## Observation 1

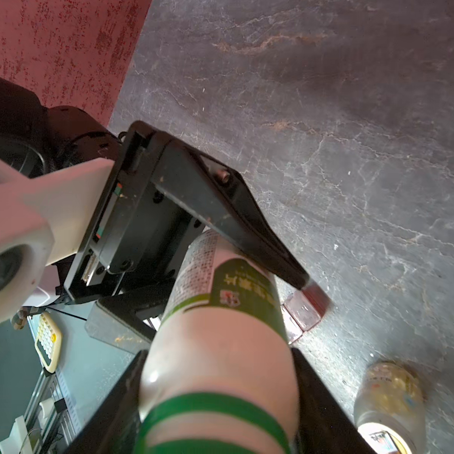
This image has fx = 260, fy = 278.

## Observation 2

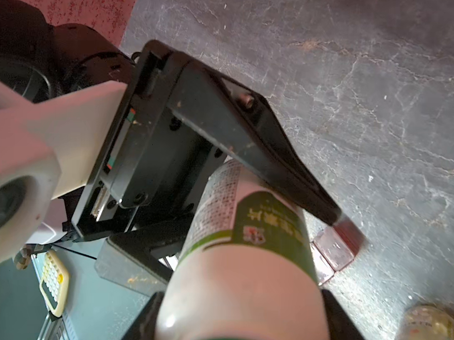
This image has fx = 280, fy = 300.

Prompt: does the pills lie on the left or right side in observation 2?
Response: right

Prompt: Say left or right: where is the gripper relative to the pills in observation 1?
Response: left

